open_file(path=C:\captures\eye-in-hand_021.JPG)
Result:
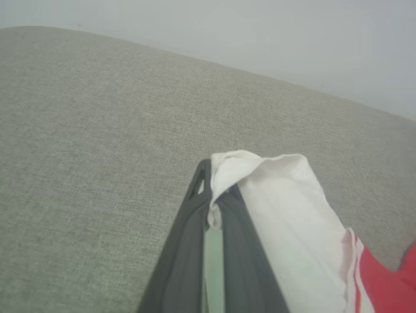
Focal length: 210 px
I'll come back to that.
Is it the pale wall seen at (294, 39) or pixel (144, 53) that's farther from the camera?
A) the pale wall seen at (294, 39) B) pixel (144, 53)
A) the pale wall seen at (294, 39)
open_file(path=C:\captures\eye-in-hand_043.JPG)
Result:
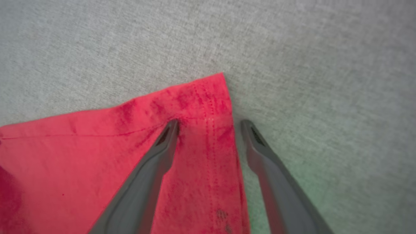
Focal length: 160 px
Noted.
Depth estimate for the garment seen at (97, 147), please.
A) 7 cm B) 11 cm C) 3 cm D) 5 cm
B) 11 cm
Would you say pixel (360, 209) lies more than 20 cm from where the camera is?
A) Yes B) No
B) No
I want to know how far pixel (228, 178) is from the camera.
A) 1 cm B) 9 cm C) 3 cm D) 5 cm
B) 9 cm
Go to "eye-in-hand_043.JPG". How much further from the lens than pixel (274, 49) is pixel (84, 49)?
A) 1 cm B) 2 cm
B) 2 cm
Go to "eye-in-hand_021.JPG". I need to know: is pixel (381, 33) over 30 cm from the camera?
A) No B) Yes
B) Yes
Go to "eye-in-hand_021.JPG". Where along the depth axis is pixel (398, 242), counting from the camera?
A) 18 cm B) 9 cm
A) 18 cm
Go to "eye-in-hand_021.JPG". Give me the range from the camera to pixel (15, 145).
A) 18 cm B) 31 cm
A) 18 cm
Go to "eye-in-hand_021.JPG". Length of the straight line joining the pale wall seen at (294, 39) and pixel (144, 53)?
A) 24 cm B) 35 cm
B) 35 cm
